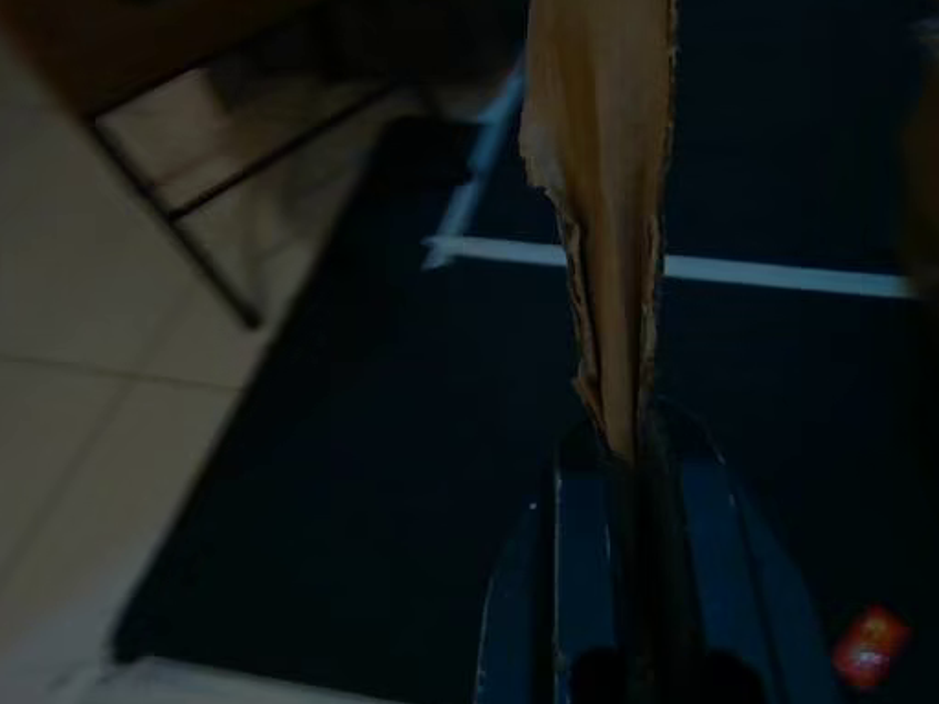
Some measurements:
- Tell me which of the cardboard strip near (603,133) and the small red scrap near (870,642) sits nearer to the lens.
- the cardboard strip
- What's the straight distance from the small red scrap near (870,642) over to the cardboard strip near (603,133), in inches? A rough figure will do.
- 29 in
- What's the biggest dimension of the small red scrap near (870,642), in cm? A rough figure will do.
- 8 cm
